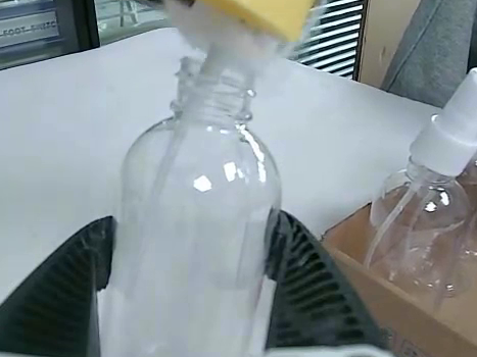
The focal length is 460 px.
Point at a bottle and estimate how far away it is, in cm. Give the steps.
Location: (200, 204)
Edge pixels: (118, 222), (266, 242)
Apparent span = sqrt((266 - 118)**2 + (242 - 222)**2) = 149 px
Physical span ~ 4.1 cm
Distance = focal length * physical span / apparent span = 460 * 4.1 / 149 = 12.7 cm
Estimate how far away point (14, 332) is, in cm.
8.6
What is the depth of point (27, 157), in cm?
41.9
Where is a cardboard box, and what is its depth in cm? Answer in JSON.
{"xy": [461, 347], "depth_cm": 20.0}
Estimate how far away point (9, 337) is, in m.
0.084
